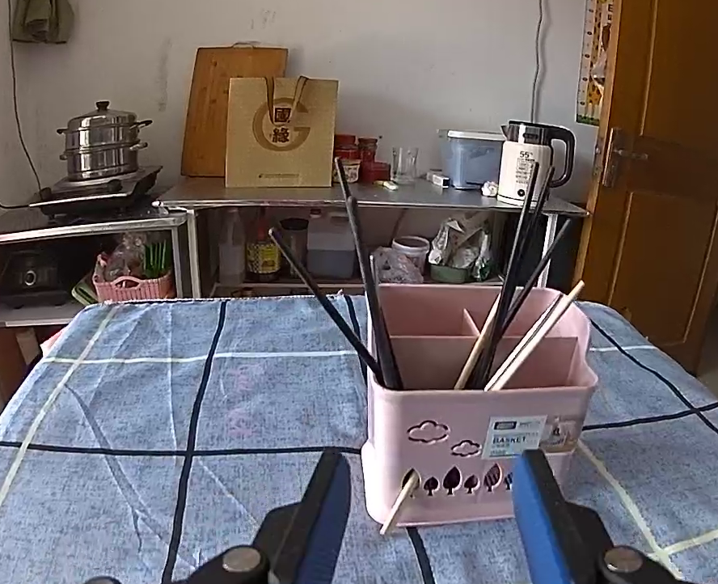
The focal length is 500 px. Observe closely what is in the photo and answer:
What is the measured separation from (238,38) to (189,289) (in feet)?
2.78

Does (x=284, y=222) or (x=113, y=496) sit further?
(x=284, y=222)

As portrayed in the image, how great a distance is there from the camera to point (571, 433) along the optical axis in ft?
0.97

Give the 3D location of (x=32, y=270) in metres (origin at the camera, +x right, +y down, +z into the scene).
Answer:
(-0.994, -0.087, 1.272)

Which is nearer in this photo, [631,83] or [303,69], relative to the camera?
[631,83]

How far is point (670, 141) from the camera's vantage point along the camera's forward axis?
4.330 feet

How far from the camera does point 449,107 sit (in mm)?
1623

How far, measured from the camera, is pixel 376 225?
170.4cm

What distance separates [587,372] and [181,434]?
32.3 cm

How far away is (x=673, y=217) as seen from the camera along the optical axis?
1.44 m

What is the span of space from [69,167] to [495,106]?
1403mm

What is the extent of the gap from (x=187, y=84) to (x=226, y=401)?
4.603 ft

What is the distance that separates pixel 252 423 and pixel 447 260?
133.8 centimetres

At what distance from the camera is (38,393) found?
1.405 ft

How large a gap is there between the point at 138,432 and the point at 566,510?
390 millimetres

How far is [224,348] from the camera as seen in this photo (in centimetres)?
53.1

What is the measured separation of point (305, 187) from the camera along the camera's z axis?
1414 mm

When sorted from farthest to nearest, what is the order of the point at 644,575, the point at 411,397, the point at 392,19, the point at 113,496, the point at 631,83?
the point at 392,19 → the point at 631,83 → the point at 113,496 → the point at 411,397 → the point at 644,575

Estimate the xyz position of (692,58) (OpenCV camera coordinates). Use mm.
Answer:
(1045, -803, 1227)

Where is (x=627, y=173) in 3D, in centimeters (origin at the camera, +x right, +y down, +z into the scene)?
(80.2, -37.9, 132.8)

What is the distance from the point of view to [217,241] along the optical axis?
151.3 centimetres

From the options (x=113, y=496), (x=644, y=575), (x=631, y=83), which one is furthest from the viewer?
(x=631, y=83)
